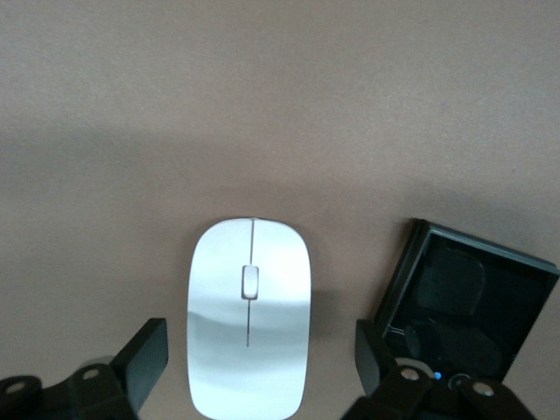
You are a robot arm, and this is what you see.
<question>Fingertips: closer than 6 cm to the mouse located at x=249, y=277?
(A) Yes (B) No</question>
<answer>(A)</answer>
